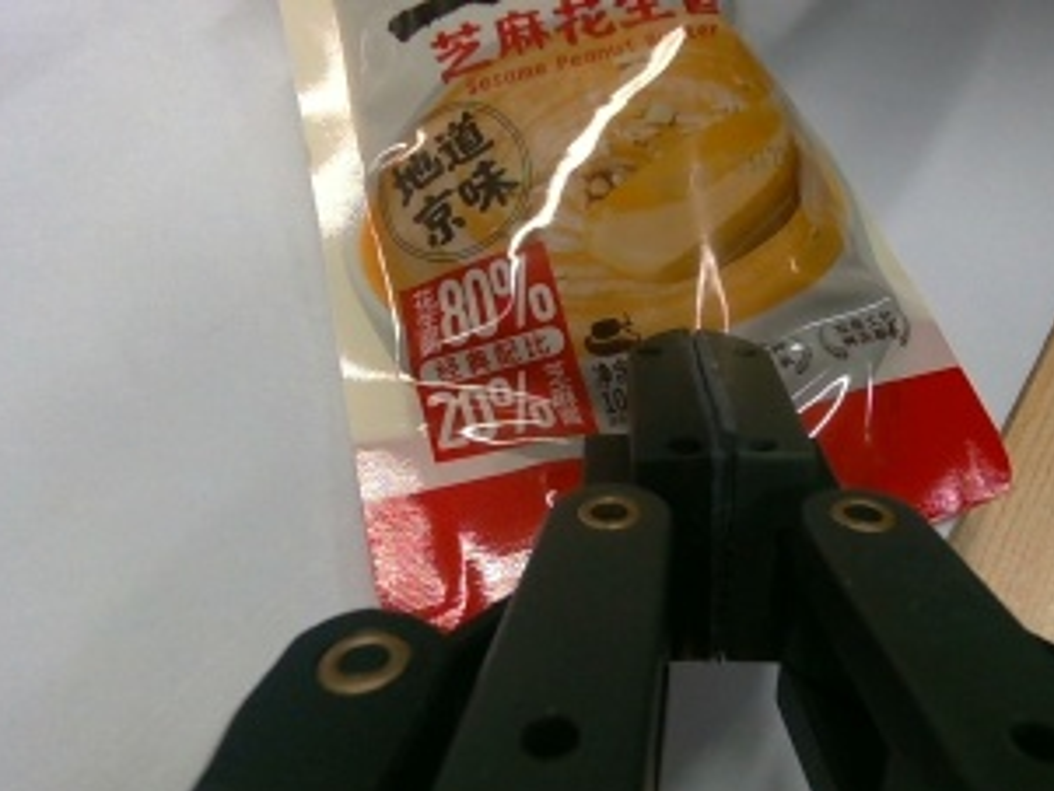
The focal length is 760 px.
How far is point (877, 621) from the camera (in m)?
0.06
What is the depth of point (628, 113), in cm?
11.9
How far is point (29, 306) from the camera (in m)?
0.12
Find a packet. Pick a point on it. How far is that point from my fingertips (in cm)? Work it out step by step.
Where the fingertips would meet: pixel (708, 433), depth ≈ 11.2 cm
Packet: pixel (583, 190), depth ≈ 11.7 cm
Forward = object depth − fingertip depth = 11.7 − 11.2 = 0.5 cm
Right of the fingertips ≈ -1.9 cm
Down from the fingertips ≈ -3.7 cm
Total distance = √(forward² + right² + down²) = √(0.5² + (-1.9)² + (-3.7)²) = 4.2 cm
